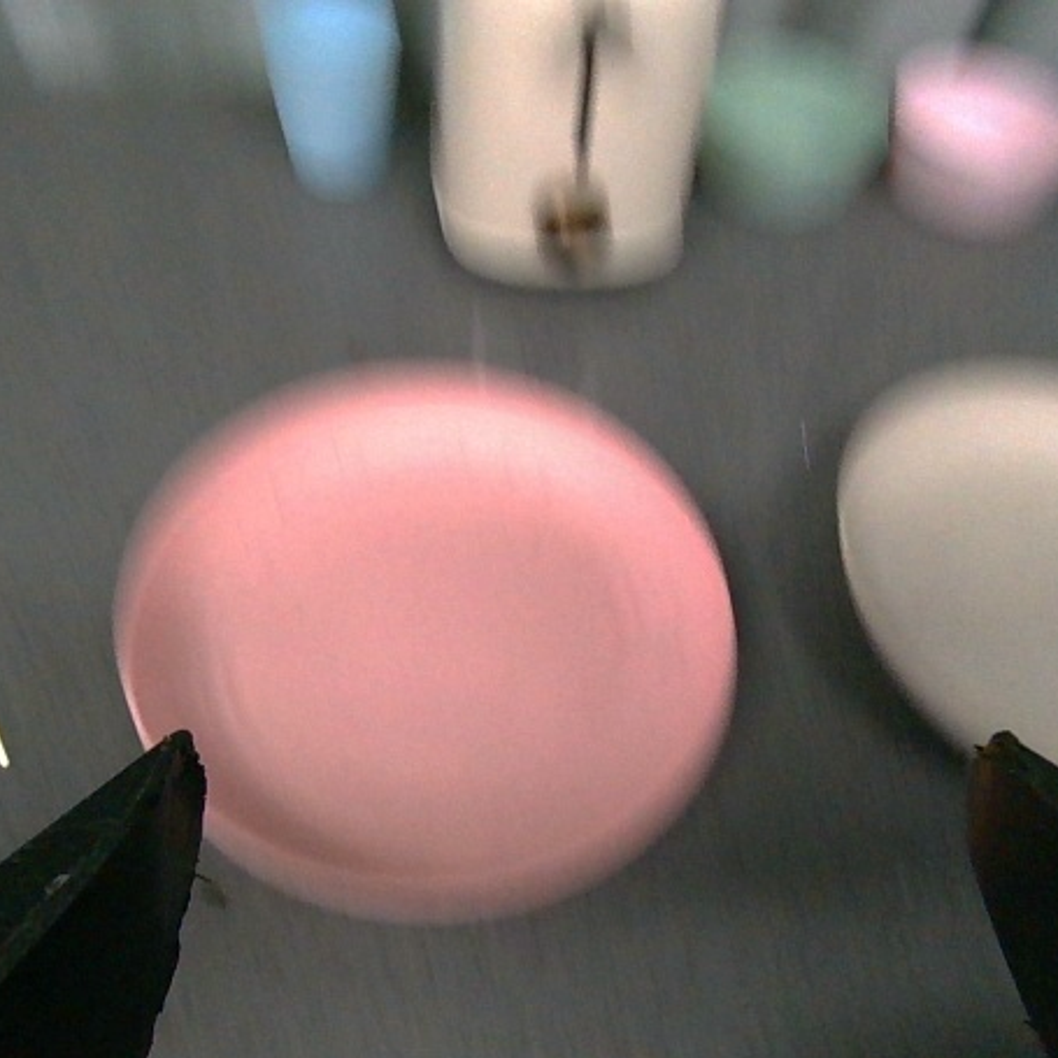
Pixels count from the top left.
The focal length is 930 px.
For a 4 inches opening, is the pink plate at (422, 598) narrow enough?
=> No
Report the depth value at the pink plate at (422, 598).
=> Roughly 389 millimetres
